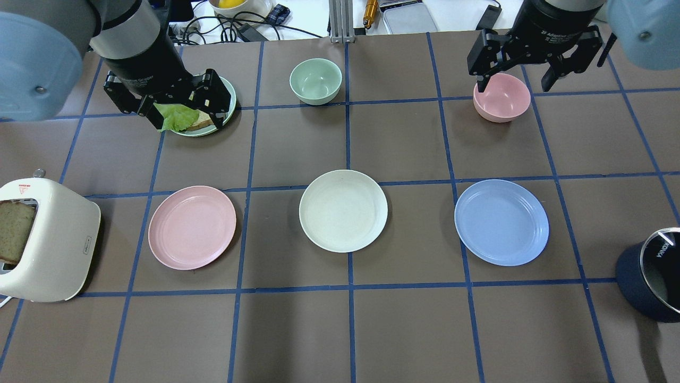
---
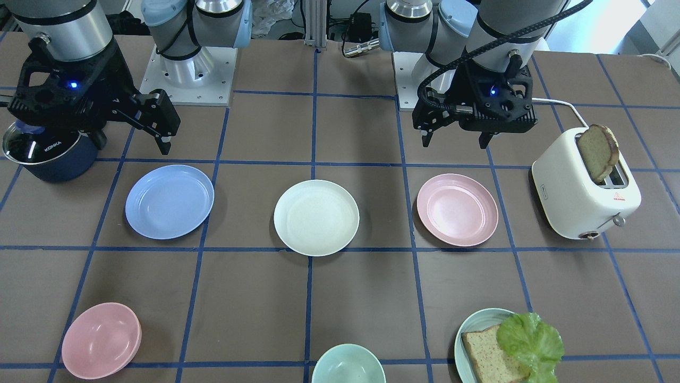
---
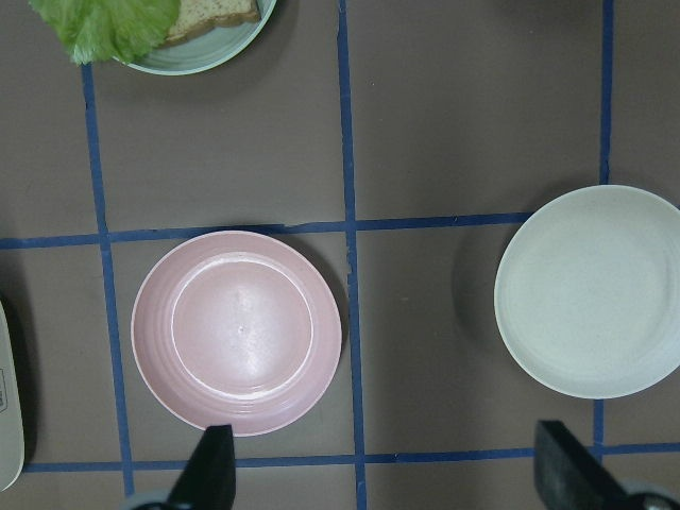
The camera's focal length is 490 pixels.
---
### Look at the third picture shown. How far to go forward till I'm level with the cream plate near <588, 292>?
318 mm

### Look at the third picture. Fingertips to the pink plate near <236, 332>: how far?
356 mm

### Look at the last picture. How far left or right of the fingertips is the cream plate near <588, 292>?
right: 223 mm

